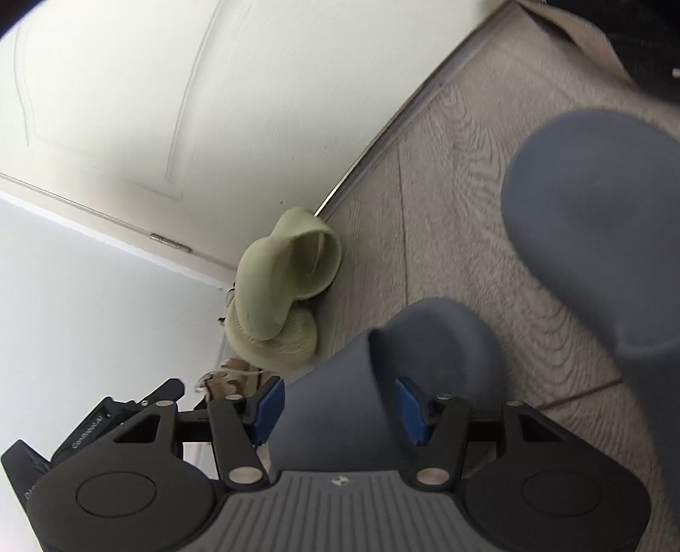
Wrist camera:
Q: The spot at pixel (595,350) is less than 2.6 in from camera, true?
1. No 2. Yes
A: 1
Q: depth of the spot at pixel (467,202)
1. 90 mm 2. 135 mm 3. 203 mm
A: 3
